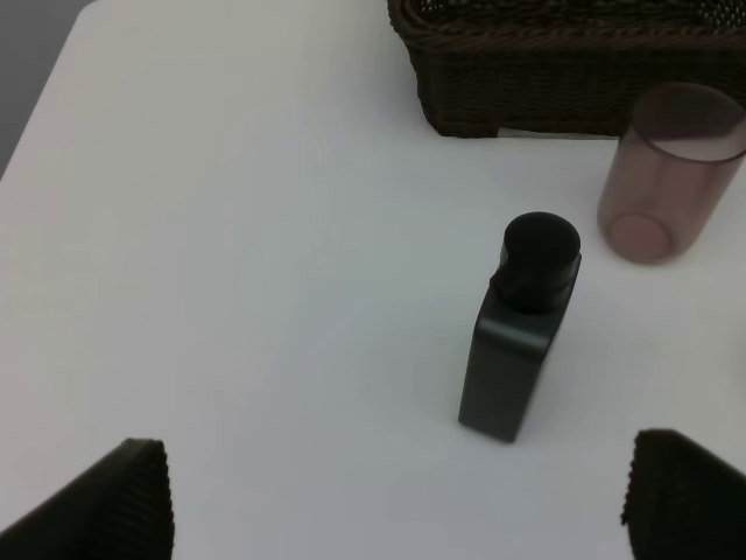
1. What's the lateral misalignment of the dark green pump bottle relative to the jaws (centimetres)? Return JSON. Count right as positive.
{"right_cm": 5.7}
2. Gripper needs to face the dark basket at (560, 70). What's the shift across and up/down (centimetres)? Return JSON. Count right and down as positive.
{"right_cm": 11.3, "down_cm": -2.4}
3. In the direction the gripper is pointing, how far off is the cup (centimetres)? Return JSON.
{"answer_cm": 26.8}
4. Determine the left-right offset of the cup from the fingertips. Give it in centimetres. Return JSON. Positive means right.
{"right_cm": 15.3}
5. how far is the dark basket in front of gripper along the direction its pointing
Give it in centimetres. Return JSON.
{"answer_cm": 36.5}
